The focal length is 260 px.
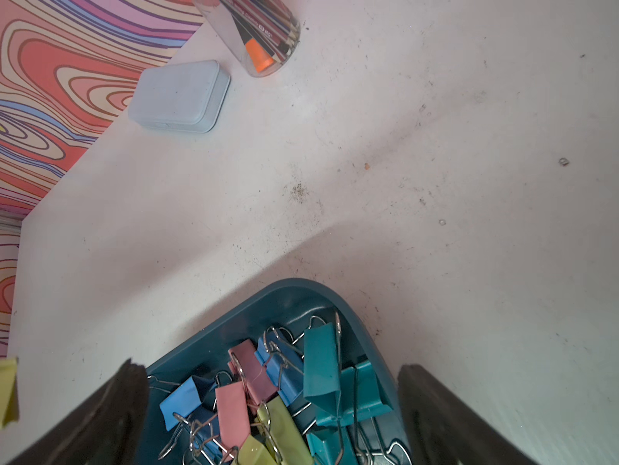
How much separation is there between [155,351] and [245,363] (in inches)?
5.98

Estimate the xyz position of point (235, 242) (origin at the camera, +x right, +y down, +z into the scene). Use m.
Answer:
(-0.089, 0.011, 0.297)

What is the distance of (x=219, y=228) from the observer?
31.1 cm

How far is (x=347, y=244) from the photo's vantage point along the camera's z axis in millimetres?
246

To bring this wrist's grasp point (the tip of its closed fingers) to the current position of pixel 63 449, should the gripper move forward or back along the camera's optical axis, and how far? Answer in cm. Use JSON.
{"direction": "back", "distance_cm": 4.2}

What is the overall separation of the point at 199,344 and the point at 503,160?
281mm

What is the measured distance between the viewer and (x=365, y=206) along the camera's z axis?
24.8 centimetres

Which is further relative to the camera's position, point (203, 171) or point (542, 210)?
point (203, 171)

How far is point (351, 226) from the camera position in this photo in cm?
24.8

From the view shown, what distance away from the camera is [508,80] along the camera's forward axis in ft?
0.747

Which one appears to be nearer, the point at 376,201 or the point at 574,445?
the point at 574,445

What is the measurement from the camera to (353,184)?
25.7 cm

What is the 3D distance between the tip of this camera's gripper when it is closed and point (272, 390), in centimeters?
15.5

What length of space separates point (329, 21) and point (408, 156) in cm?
20.0

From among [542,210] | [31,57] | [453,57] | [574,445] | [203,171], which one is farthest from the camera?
[31,57]

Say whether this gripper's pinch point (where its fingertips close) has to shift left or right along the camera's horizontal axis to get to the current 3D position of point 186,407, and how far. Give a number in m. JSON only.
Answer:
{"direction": "left", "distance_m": 0.110}

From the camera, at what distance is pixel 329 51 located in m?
0.307

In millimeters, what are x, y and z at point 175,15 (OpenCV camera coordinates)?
(-234, -352, 426)

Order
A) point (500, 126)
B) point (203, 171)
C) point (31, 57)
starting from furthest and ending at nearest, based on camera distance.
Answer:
1. point (31, 57)
2. point (203, 171)
3. point (500, 126)

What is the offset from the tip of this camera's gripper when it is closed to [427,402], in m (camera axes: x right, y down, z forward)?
(0.046, -0.003, -0.012)

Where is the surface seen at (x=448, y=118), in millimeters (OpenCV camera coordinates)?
(117, -91, 239)

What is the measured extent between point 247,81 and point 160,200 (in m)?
0.207

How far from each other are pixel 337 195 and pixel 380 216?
46 mm

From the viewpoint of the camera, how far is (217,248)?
30.6 cm

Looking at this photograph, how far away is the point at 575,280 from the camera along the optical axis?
0.607ft

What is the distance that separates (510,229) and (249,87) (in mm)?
325

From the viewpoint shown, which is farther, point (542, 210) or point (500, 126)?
point (500, 126)
